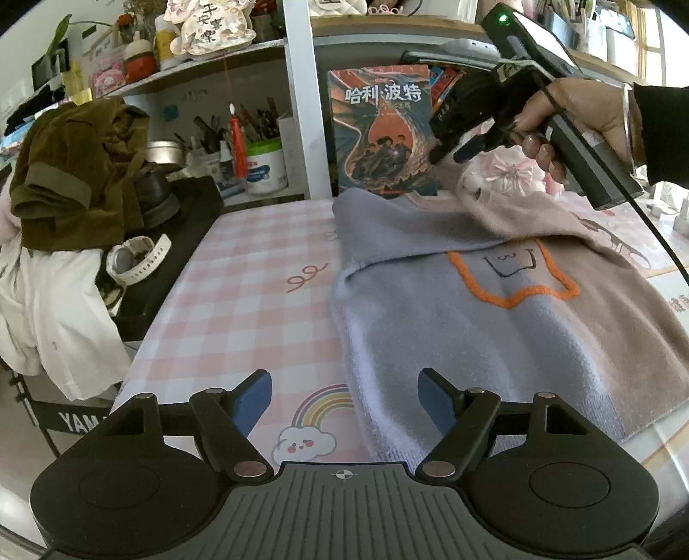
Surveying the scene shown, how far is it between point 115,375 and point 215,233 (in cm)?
26.7

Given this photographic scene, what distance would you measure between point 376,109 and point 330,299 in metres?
0.340

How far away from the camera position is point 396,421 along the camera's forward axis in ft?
0.638

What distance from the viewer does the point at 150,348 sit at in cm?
27.4

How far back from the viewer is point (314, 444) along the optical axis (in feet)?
0.629

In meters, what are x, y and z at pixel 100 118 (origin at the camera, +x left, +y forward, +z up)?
(0.369, 0.321, 0.268)

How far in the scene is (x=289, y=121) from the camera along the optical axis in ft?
1.721

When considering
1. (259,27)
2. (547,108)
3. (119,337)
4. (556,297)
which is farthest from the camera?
(259,27)

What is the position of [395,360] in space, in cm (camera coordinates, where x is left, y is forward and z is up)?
(-3.7, 23.7, -4.8)

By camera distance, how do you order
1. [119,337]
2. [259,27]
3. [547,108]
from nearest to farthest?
1. [547,108]
2. [119,337]
3. [259,27]

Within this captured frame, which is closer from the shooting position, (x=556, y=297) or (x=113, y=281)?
(x=556, y=297)

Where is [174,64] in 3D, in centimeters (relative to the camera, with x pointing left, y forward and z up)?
(31.8, 41.5, 43.1)

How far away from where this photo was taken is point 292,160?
0.570 meters

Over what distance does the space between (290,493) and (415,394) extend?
0.168m

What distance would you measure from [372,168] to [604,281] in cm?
38.3

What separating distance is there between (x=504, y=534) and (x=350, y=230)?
361mm

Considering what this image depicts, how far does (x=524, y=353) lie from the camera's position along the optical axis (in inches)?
8.71

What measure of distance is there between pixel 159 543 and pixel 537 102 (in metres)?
0.302

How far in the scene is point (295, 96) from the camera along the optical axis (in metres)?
0.439

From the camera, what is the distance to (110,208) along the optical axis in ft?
1.124

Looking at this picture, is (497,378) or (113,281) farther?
(113,281)

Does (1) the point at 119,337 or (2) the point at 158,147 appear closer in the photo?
(1) the point at 119,337

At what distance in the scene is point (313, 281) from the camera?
1.121 ft
